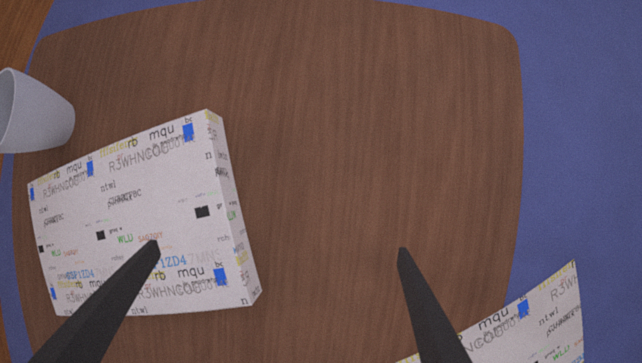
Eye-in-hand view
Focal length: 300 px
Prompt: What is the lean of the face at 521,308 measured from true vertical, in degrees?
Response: 90°

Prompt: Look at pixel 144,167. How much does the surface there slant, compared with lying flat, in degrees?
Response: 0°

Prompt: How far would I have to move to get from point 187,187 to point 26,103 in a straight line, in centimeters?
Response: 11 centimeters

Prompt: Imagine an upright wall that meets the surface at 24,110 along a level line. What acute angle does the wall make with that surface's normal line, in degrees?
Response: 87°

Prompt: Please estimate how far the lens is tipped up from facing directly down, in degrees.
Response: 3°

